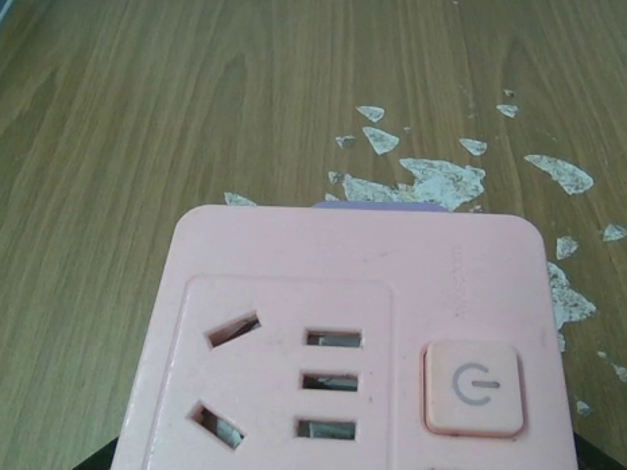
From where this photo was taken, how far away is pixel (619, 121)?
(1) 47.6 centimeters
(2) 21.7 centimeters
(2)
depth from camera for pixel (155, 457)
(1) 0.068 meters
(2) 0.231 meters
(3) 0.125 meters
(1)
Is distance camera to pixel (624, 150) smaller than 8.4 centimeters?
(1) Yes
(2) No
(2)
